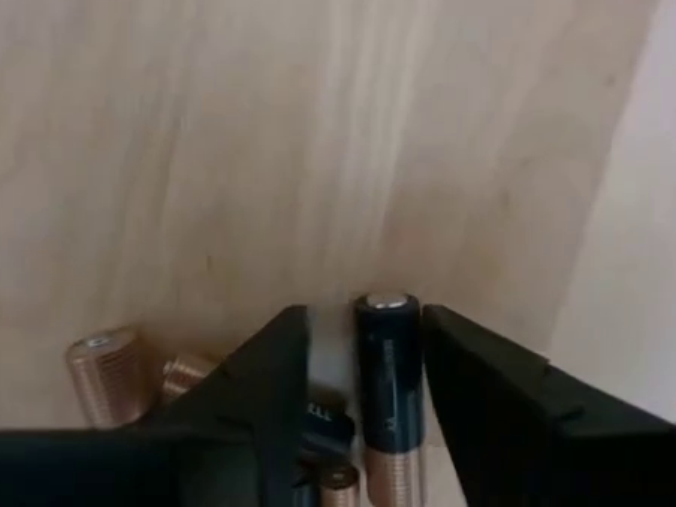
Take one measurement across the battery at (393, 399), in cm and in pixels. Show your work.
True size ~ 1.2 cm
Edge pixels: (361, 401), (422, 398)
Size in the image = sqrt((422 - 361)**2 + (401 - 398)**2) = 61 px
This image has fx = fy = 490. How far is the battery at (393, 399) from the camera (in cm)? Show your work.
Distance from the camera = focal length * true size / size in the image = 490 * 1.2 / 61 = 9.6 cm
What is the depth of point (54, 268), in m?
0.09
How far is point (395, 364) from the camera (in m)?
0.09
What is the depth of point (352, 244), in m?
0.10
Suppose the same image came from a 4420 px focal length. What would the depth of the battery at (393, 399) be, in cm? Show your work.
Distance from the camera = focal length * true size / size in the image = 4420 * 1.2 / 61 = 87.0 cm
